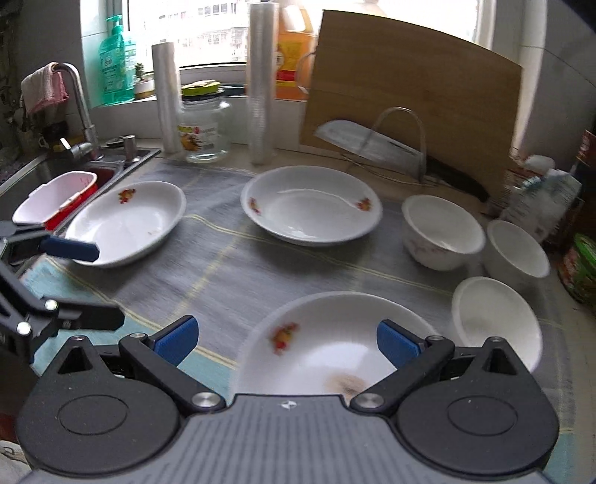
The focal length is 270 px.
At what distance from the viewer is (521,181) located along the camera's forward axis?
0.362 metres

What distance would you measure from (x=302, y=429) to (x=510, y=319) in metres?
0.292

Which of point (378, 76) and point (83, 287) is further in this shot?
point (378, 76)

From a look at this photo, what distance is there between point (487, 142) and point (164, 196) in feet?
1.712

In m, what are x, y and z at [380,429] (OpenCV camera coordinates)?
(0.018, 0.035, 0.046)

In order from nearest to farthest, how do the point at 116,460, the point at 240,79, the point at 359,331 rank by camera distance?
the point at 116,460
the point at 359,331
the point at 240,79

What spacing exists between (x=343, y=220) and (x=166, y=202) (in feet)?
0.847

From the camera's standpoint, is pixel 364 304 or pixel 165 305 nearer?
pixel 364 304

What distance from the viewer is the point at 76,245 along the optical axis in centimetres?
19.4

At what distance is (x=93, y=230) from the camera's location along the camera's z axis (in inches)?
13.48

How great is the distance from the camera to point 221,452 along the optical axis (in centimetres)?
3.9

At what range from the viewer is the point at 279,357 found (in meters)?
0.225

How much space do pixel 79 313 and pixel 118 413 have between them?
0.110m

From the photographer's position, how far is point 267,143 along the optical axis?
1.587ft

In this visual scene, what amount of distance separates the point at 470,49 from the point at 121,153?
0.786 metres

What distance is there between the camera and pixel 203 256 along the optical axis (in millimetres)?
323

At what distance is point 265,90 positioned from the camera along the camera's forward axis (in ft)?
1.348

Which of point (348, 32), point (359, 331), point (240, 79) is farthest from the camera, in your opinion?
point (240, 79)

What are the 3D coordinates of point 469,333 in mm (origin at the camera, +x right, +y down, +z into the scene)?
(190, 83, 238)

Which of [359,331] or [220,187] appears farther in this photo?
[220,187]

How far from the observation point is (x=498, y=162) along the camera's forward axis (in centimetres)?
34.4

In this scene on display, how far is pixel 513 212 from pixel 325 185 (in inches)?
13.58

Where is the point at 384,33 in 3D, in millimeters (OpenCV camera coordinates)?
(155, -358, 321)
